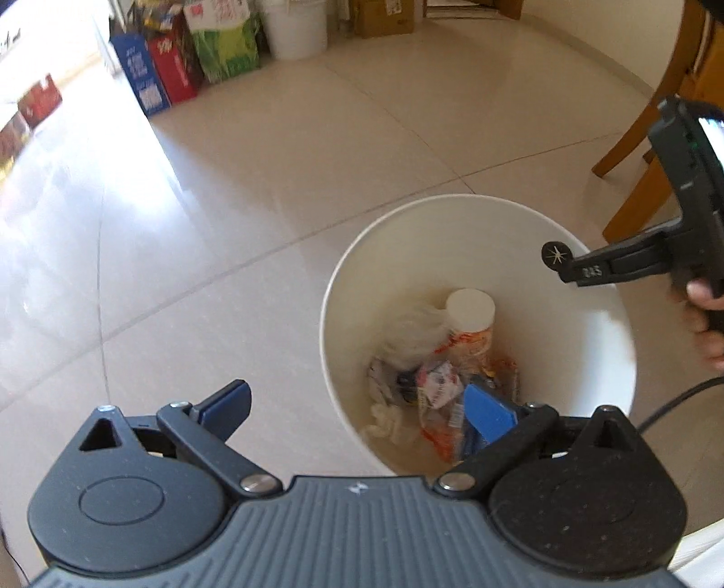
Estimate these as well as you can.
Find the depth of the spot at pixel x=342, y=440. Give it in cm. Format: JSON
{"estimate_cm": 43.5}
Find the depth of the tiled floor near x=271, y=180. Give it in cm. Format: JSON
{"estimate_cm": 66.6}
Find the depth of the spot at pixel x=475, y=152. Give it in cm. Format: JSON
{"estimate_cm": 72.2}
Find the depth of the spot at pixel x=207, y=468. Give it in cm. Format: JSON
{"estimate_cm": 6.7}
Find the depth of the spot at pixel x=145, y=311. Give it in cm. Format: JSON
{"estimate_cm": 51.9}
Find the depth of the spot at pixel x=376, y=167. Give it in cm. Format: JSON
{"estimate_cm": 68.5}
